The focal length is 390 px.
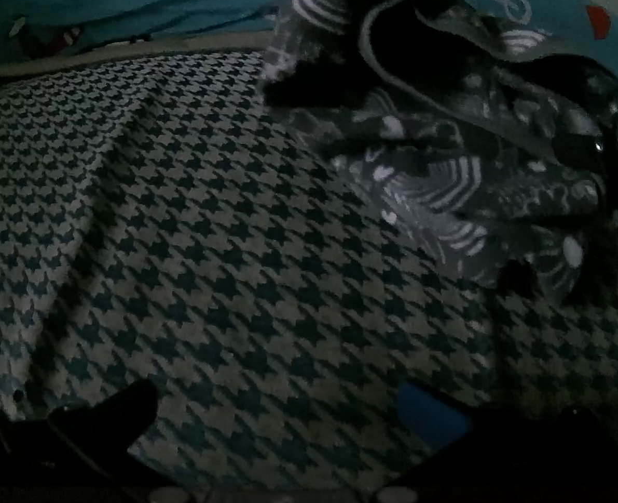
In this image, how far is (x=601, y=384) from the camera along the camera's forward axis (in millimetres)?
191

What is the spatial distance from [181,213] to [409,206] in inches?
5.94

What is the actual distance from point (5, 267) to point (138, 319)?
0.13m

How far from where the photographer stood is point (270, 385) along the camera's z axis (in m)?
0.18

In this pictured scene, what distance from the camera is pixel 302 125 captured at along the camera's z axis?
0.22 m

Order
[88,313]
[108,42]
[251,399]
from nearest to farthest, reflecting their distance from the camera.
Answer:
[251,399] < [88,313] < [108,42]

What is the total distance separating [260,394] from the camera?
0.18 m

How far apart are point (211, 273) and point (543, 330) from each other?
214mm

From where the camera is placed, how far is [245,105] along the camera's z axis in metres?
0.35

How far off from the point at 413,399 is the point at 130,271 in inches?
7.17

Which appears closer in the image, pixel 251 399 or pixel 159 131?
pixel 251 399

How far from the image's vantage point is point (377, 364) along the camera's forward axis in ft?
0.64

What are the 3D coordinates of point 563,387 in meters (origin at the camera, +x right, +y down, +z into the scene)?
(0.158, 0.078, 0.189)

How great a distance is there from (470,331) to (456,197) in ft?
0.25

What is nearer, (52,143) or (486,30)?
(486,30)

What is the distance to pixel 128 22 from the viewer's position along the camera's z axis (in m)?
0.43

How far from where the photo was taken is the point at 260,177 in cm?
28.2

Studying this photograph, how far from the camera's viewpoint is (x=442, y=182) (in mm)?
213

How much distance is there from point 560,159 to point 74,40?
0.61m

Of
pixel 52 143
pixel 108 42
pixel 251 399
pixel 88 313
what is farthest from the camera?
pixel 108 42

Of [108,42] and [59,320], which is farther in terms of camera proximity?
[108,42]

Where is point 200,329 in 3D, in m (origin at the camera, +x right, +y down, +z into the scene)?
(-0.059, 0.042, 0.201)

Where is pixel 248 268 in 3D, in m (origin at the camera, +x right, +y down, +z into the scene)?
(-0.036, 0.010, 0.229)
